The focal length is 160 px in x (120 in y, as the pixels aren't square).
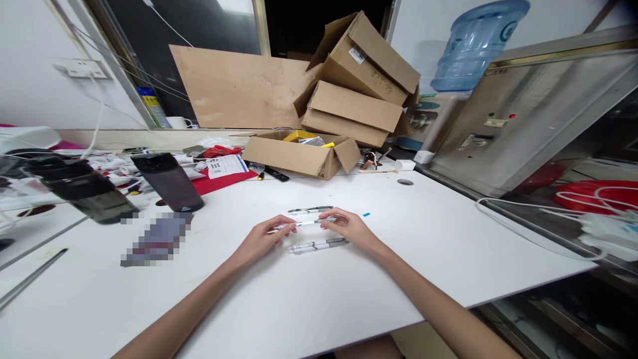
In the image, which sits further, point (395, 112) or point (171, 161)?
point (395, 112)

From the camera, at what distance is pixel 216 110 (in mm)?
954

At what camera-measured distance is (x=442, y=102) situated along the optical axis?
0.827 m

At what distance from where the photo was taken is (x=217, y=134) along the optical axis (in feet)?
3.301

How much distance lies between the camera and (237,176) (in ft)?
2.201

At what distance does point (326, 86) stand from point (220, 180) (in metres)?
0.722

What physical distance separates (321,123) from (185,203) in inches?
27.18

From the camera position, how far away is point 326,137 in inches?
32.77

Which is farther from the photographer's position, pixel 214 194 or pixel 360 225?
pixel 214 194

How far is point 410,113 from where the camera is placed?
0.971 m

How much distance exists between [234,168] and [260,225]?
0.505m

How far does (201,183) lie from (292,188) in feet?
1.191

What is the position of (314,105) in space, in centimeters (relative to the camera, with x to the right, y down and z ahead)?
(-5.2, -44.7, 73.1)

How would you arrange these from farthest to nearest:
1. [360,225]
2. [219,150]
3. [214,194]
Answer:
1. [219,150]
2. [214,194]
3. [360,225]

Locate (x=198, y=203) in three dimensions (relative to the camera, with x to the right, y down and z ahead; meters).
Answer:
(-0.394, 0.105, 0.482)

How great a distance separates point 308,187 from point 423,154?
0.666 metres

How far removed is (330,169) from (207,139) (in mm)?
787

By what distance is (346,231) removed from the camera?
32.3 cm

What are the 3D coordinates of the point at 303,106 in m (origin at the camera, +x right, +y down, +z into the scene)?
(-0.116, -0.478, 0.792)

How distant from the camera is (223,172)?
0.683 metres

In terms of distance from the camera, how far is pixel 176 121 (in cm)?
96.4

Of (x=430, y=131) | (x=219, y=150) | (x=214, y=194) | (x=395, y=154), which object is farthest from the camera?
(x=395, y=154)

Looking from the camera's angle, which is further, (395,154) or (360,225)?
(395,154)
